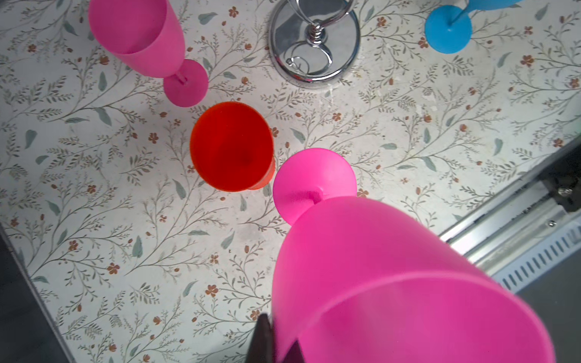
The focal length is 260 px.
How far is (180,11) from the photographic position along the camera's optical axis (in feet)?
1.37

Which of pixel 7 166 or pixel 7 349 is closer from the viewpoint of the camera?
pixel 7 349

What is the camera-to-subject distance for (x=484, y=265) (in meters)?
0.42

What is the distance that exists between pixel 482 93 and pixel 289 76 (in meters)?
0.31

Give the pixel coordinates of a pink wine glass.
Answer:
(400, 289)

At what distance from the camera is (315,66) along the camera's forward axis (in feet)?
1.31

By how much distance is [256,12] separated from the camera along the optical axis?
0.42 metres

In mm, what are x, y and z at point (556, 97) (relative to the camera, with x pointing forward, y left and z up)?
(435, -416, 124)

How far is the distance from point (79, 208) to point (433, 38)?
0.63 metres

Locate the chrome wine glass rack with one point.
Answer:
(314, 32)

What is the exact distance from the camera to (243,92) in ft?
1.36

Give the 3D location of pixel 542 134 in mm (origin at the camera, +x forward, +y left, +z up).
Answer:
(432, -393, 69)

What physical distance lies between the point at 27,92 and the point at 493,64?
0.77 m

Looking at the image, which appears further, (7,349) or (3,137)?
(3,137)

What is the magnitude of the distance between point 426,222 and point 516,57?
0.29m

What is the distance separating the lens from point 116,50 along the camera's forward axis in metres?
0.26

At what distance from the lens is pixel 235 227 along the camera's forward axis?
405mm

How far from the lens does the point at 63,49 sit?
0.41 meters

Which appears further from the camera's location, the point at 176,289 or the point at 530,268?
the point at 530,268
